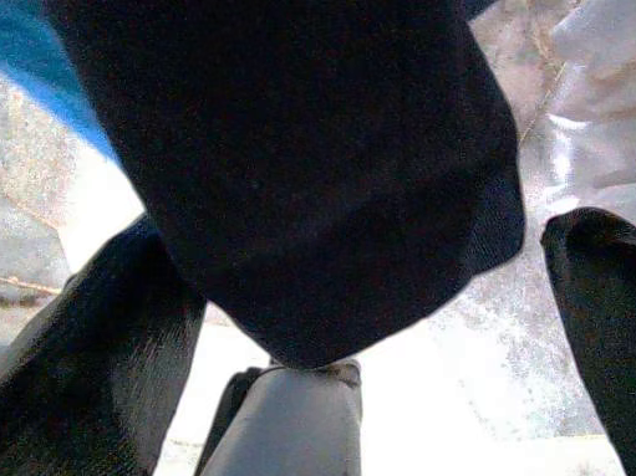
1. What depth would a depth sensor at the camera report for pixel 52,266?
688 mm
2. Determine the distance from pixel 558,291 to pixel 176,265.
69 mm
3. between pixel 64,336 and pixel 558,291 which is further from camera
pixel 558,291
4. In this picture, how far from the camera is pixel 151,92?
63 mm
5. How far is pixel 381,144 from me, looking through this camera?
72 mm
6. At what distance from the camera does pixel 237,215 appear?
72 mm
